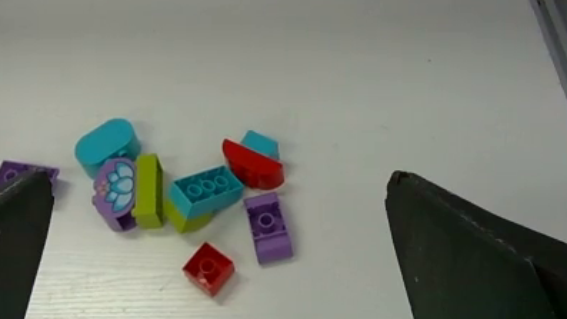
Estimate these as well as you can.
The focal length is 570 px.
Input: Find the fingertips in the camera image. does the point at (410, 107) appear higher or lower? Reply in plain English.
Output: In the camera image, the point at (410, 107) appears higher than the fingertips.
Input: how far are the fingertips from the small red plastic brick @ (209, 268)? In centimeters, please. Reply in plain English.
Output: Distance from the fingertips to the small red plastic brick @ (209, 268): 35.8 centimetres.
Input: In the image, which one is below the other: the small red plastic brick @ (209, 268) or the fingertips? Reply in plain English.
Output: The small red plastic brick @ (209, 268) appears below the fingertips in the image.
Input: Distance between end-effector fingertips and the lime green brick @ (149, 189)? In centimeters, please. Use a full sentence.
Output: The straight-line distance between the gripper tips and the lime green brick @ (149, 189) is 37.7 centimetres.
